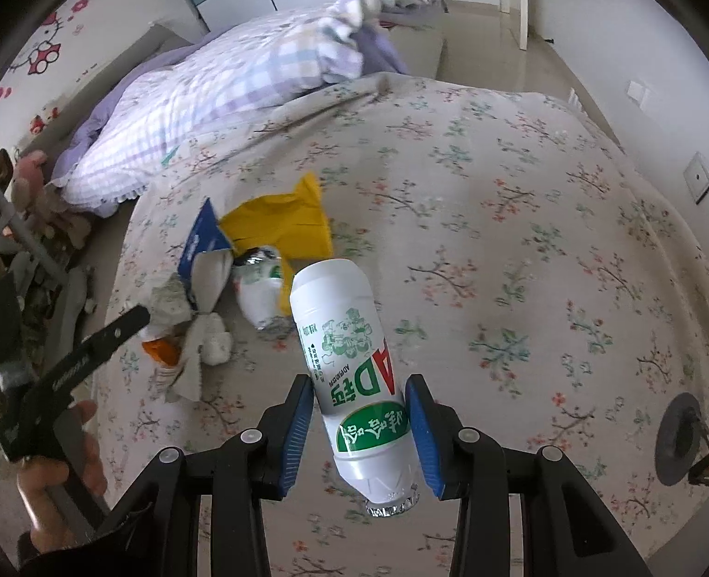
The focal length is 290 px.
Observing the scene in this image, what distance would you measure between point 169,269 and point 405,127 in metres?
0.322

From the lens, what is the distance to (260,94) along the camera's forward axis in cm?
27.8

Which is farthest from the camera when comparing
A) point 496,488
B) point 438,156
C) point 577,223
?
point 438,156

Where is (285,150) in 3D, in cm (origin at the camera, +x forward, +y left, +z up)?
(31.2, 8.3, 16.9)

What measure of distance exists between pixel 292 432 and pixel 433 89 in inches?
16.28

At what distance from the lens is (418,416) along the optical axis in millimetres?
90

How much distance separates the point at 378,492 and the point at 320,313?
0.078 m

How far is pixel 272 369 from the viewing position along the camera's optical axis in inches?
8.15

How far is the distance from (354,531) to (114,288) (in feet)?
1.484

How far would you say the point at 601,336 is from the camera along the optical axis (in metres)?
0.158

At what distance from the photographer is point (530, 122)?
0.259 meters

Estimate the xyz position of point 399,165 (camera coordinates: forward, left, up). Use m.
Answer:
(0.273, -0.045, 0.127)

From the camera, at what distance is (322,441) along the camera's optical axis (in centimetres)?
17.6

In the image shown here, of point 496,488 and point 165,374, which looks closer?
point 496,488

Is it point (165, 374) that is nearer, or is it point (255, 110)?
point (165, 374)

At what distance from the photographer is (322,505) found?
0.154m

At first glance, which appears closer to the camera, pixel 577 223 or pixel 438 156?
pixel 577 223

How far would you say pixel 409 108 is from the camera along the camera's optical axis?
0.307 meters

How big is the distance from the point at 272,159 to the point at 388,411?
1.015 feet

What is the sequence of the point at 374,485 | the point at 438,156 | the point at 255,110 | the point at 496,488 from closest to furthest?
the point at 496,488 < the point at 374,485 < the point at 438,156 < the point at 255,110

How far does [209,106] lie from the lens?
312mm

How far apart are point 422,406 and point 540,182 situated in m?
0.259

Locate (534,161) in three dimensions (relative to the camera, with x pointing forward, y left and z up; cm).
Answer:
(23.9, -19.0, 13.9)
